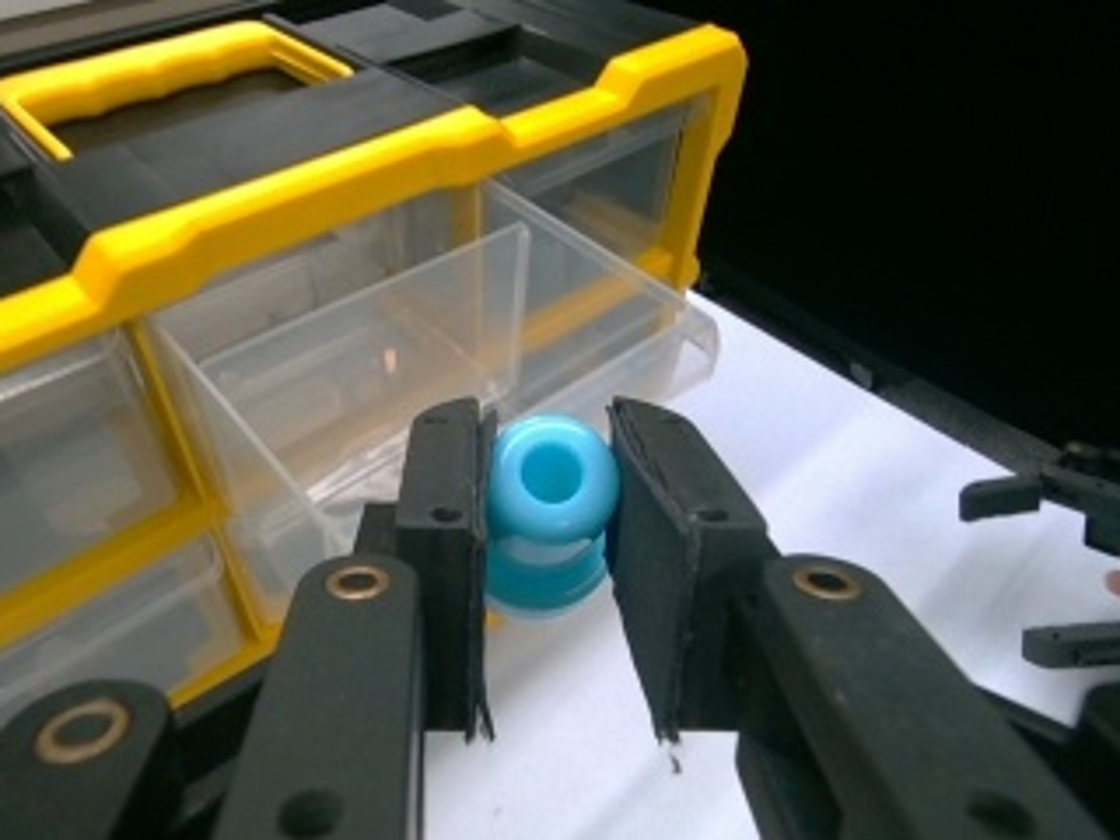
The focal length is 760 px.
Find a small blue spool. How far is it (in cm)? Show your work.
Pixel: (554, 477)
Opposite edges: (553, 418), (553, 614)
Apparent span = 614 - 418 = 196 px
Physical span ≈ 2.7 cm
Depth = focal length × physical span / apparent span = 760 × 2.7 / 196 = 10.5 cm
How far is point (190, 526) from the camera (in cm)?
25.5
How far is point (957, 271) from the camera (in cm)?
119.2
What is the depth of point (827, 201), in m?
1.315
